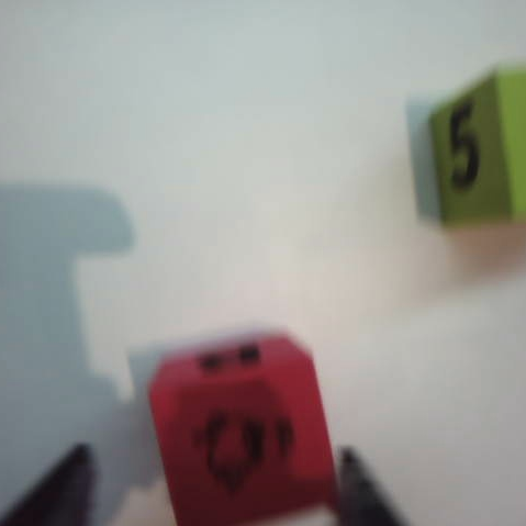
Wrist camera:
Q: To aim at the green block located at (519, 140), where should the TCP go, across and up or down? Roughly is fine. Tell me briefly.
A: Shift it 91 millimeters to the right and 37 millimeters up.
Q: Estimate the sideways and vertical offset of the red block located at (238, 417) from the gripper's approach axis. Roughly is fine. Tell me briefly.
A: You'd move 2 millimeters to the right and 31 millimeters down.
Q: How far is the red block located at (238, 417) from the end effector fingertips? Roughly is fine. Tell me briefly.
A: Something like 52 millimeters.
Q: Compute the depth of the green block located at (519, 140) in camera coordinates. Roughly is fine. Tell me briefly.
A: Roughly 160 millimeters.
